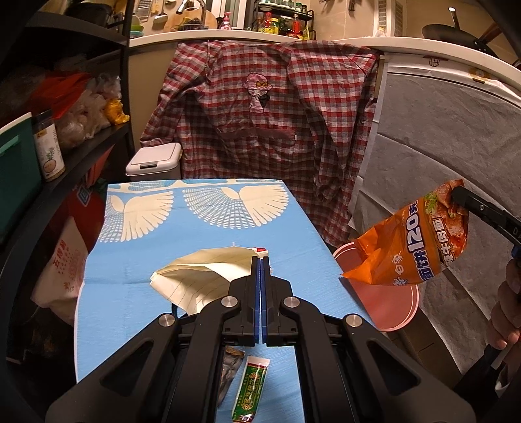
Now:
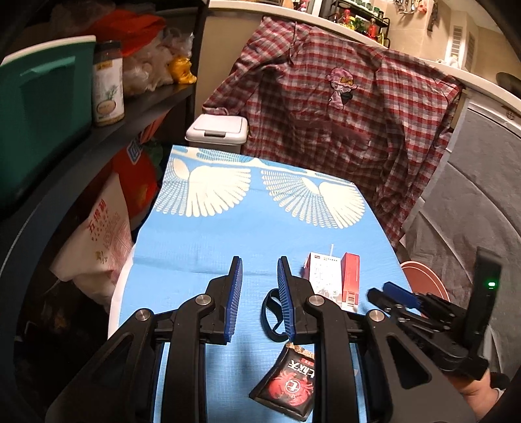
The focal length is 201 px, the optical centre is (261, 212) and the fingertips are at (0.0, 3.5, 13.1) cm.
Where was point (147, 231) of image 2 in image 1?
[94, 258]
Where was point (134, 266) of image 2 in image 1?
[84, 285]
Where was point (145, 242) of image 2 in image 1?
[91, 267]
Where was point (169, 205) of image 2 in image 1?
[109, 235]
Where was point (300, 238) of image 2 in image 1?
[216, 241]
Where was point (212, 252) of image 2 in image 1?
[138, 266]
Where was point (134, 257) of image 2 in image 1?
[85, 279]
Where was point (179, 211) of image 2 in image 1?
[116, 239]
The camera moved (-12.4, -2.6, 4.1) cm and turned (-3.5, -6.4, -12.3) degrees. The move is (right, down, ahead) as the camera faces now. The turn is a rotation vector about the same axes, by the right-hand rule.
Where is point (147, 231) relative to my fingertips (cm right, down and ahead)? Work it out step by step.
Same point in image 1: (94, 258)
Lens distortion: too large to triangulate
Estimated depth ~ 27.4 cm
Right of the camera ~ -17.4 cm
Down from the camera ~ 3.0 cm
Offset = (right, down, depth) - fingertips = (-17.4, 3.0, 27.4) - (0.0, 3.5, 13.1) = (-17.4, -0.5, 14.3) cm
Between the fingers? no
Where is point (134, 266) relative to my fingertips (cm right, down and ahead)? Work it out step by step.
Same point in image 1: (84, 285)
Lens distortion: too large to triangulate
Estimated depth ~ 23.0 cm
Right of the camera ~ -17.5 cm
Down from the camera ~ 7.4 cm
Offset = (right, down, depth) - fingertips = (-17.5, 7.4, 23.0) - (0.0, 3.5, 13.1) = (-17.5, 3.9, 9.9) cm
Between the fingers? no
